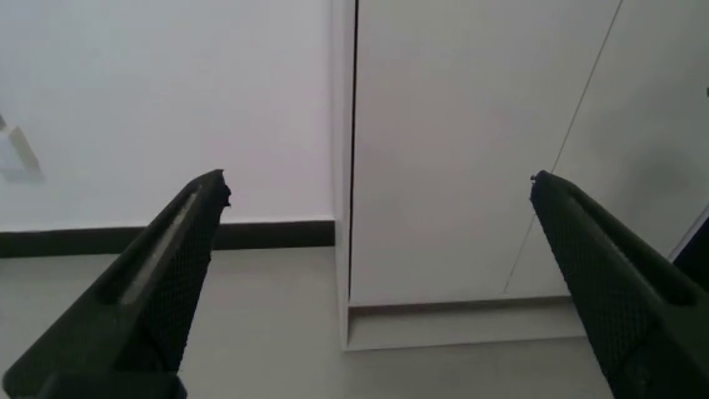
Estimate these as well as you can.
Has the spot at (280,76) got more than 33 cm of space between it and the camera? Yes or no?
Yes.
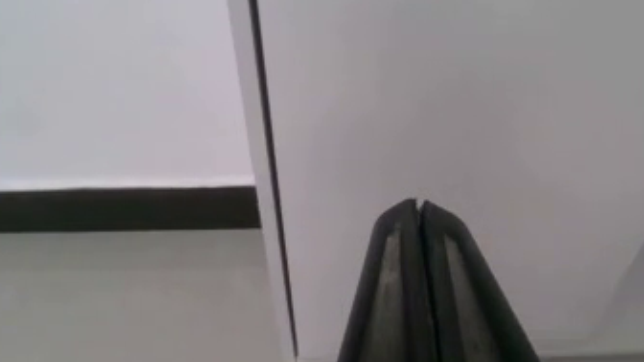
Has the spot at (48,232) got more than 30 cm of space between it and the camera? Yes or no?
Yes.
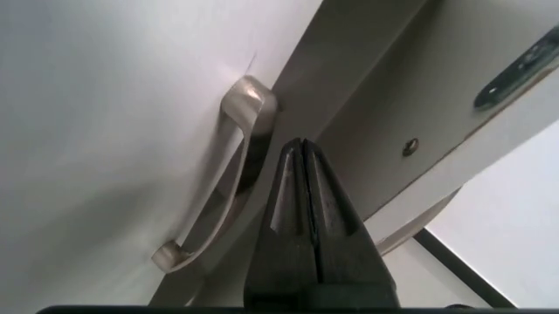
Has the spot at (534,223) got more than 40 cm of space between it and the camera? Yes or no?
Yes.
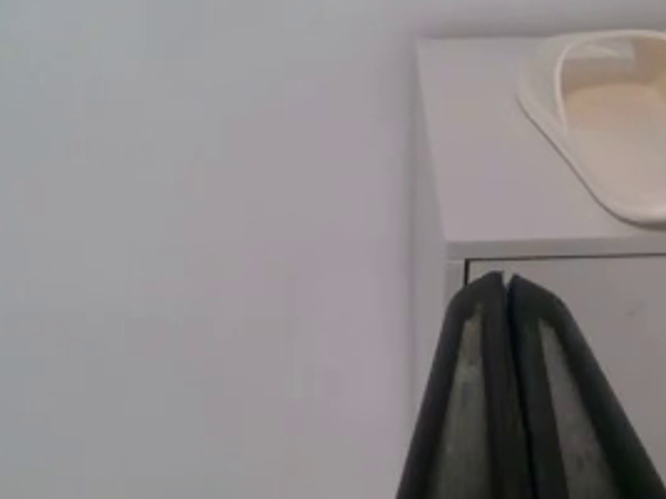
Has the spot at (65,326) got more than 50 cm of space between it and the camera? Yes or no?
Yes.
